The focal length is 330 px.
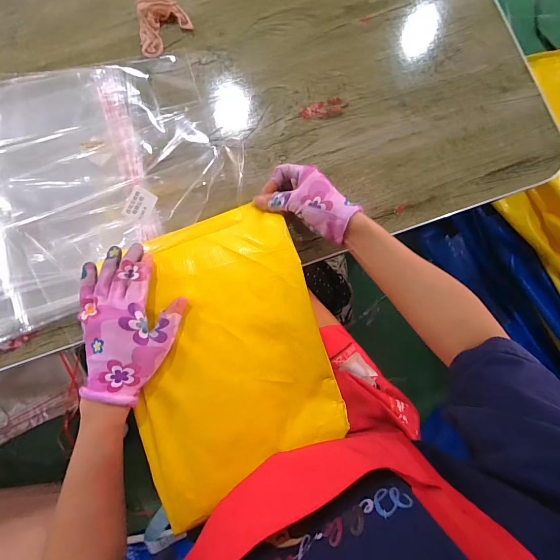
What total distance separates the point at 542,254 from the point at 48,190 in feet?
2.92

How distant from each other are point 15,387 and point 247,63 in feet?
3.11

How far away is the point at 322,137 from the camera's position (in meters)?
0.50

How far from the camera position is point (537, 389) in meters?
0.29

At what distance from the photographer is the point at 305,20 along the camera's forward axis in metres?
0.53

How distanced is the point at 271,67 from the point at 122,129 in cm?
24.3

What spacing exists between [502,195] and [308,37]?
0.38 metres

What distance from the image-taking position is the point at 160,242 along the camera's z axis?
405mm

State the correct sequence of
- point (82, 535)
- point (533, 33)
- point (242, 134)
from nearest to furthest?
1. point (82, 535)
2. point (242, 134)
3. point (533, 33)

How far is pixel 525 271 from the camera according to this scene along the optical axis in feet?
2.32

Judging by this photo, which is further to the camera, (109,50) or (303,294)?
(109,50)

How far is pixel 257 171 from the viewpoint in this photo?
1.602ft

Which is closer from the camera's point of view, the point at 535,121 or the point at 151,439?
the point at 151,439

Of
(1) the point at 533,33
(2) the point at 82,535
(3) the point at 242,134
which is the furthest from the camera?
(1) the point at 533,33

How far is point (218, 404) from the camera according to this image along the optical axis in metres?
0.37

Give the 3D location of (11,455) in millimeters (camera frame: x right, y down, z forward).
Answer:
(-703, 462, 881)

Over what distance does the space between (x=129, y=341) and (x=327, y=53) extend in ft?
1.66

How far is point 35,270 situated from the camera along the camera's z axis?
456 mm

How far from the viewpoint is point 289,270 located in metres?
0.40

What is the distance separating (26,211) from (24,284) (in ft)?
0.33

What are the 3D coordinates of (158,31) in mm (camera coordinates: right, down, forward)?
(-186, -381, 515)

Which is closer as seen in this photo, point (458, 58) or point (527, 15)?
point (458, 58)

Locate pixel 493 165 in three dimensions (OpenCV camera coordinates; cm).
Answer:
(32.2, -17.2, 49.6)
